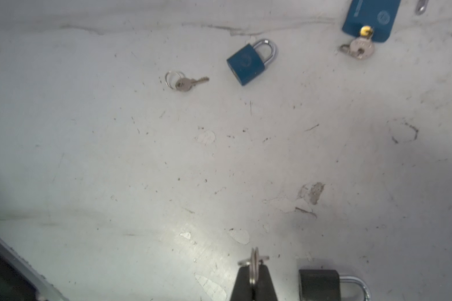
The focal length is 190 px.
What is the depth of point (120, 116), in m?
0.181
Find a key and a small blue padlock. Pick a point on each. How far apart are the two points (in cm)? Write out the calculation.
Key: at (184, 84), depth ≈ 17.8 cm
Small blue padlock: at (246, 64), depth ≈ 16.6 cm
Gap across the image ≈ 5.8 cm
Depth gap = 17.8 − 16.6 = 1.2 cm
Straight-line distance = √(gap across the image² + depth gap²) = √(5.8² + 1.2²) = 5.9 cm
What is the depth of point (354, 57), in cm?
16.8
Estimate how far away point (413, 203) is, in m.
0.153
